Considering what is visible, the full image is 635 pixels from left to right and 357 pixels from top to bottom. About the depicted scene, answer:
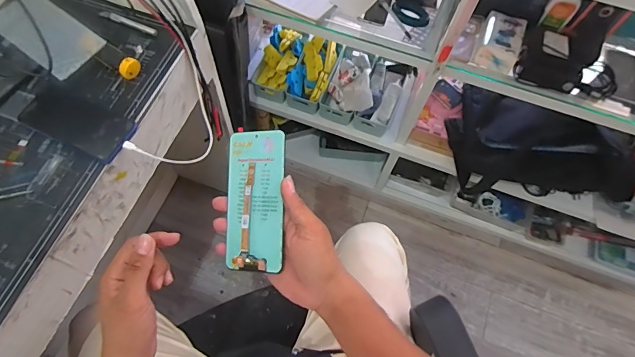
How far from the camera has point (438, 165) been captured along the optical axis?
112.6 centimetres

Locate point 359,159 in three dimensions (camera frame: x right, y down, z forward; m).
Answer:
(0.142, -0.066, 1.354)

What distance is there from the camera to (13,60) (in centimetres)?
57.0

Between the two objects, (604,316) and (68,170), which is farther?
(604,316)

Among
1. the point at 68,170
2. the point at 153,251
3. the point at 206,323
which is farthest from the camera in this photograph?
the point at 206,323

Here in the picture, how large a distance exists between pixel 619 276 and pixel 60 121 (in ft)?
5.04

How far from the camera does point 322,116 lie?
1123 mm

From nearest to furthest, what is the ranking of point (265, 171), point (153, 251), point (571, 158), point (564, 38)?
1. point (153, 251)
2. point (265, 171)
3. point (564, 38)
4. point (571, 158)

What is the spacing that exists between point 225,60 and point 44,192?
496 mm

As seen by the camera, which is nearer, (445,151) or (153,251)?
(153,251)

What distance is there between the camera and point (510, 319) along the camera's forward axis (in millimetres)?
1201

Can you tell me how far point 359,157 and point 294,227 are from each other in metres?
0.95

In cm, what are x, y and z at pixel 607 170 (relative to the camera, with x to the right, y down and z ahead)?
(71.5, -2.1, 99.0)

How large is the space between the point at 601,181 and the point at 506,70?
0.42 meters

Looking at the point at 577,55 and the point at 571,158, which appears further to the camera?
the point at 571,158

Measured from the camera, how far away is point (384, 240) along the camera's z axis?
751 millimetres

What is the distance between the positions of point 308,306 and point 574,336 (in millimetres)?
1152

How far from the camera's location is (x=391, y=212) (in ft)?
4.37

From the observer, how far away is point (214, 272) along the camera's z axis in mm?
1191

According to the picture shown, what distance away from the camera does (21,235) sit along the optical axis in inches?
18.33

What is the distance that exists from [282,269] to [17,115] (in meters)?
0.45

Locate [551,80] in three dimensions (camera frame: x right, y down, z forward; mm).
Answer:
(482, -204, 821)

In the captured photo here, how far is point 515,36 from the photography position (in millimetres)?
860
